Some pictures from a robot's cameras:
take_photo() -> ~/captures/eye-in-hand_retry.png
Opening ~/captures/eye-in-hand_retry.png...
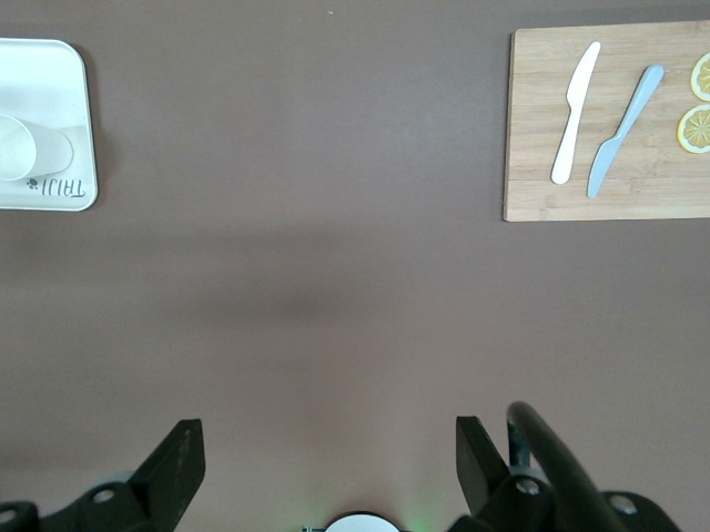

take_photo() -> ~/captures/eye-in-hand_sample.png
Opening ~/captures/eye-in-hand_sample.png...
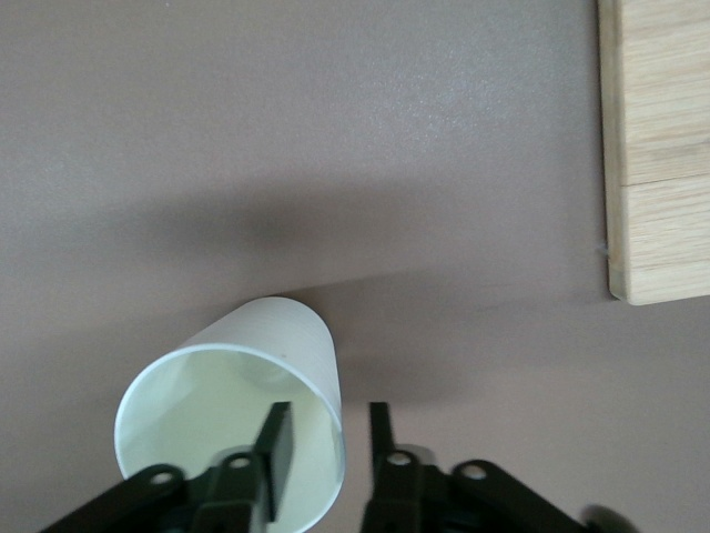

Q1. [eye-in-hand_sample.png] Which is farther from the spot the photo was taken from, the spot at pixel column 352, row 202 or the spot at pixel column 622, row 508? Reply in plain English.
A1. The spot at pixel column 622, row 508 lies farther out.

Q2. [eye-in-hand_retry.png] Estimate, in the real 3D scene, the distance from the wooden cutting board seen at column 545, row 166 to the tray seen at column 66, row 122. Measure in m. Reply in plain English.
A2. My estimate is 0.644 m.

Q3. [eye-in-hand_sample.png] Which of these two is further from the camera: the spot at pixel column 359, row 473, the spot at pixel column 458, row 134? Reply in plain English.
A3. The spot at pixel column 359, row 473, I'd say.

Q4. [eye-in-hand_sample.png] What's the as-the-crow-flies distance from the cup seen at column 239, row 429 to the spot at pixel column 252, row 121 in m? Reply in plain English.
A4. ~0.137 m

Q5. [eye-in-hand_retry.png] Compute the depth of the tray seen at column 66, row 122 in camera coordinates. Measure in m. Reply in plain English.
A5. 0.575 m, roughly.

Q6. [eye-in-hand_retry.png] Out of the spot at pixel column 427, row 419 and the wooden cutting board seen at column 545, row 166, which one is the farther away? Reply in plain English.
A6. The spot at pixel column 427, row 419 is deeper.

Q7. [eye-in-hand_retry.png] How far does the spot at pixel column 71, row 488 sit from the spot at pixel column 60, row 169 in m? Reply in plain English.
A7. It comes to 0.525 m.

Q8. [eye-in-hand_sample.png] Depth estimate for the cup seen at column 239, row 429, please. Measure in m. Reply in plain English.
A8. Approximately 0.192 m.

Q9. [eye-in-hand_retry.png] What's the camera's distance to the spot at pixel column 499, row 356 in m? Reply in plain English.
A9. I'd say 0.634 m.

